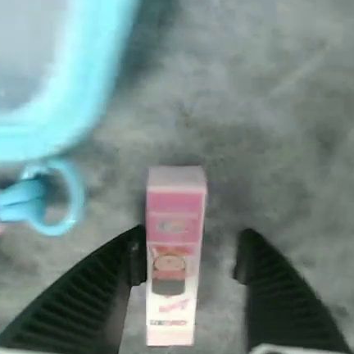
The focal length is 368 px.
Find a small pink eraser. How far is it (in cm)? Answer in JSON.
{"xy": [174, 247], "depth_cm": 11.2}
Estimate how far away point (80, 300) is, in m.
0.094
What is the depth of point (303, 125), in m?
0.103
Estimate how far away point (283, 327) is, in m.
0.086
